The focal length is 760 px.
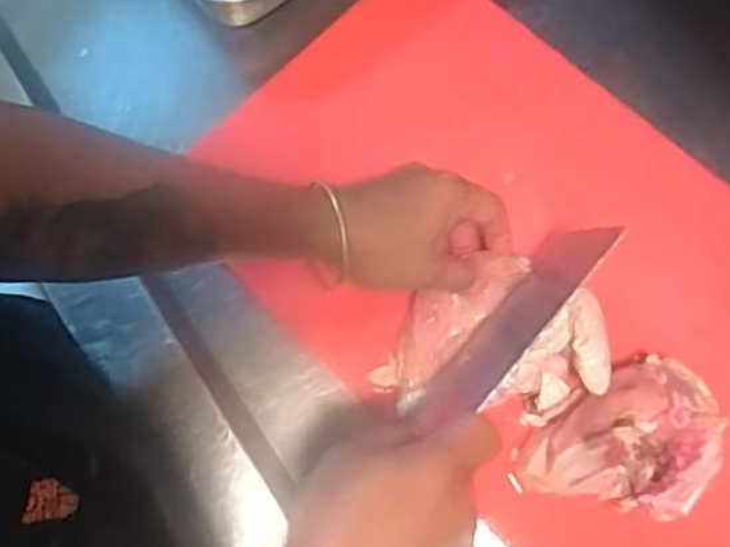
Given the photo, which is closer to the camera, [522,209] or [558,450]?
[558,450]

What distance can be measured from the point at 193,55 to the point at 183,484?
0.334m

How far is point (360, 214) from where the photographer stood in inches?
18.78

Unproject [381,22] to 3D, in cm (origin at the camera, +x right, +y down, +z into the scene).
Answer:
(1.2, -19.9, 57.5)

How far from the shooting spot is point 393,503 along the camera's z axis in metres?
0.384

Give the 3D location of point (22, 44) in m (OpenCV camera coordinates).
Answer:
(-0.289, -0.193, 0.594)

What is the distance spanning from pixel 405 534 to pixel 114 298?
28.6cm

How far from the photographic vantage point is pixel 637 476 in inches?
20.29

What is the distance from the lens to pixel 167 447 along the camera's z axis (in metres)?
0.538

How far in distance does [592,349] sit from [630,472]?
82mm

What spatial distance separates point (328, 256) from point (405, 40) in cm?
20.8

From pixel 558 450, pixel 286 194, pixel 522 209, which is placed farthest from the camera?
pixel 522 209

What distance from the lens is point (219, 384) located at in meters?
0.548

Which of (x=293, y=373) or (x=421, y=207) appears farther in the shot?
(x=293, y=373)

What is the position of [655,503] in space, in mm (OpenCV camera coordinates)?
(171, 132, 497)

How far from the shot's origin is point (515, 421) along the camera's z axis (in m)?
0.540

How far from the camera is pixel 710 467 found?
492 mm

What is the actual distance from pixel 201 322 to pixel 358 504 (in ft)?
0.736

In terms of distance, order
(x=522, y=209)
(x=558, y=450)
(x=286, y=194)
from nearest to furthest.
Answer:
(x=286, y=194) < (x=558, y=450) < (x=522, y=209)

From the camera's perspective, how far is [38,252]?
390 mm

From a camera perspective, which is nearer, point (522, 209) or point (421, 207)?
point (421, 207)

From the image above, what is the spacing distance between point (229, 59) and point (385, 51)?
0.455 ft

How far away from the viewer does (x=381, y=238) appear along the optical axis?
0.475 meters
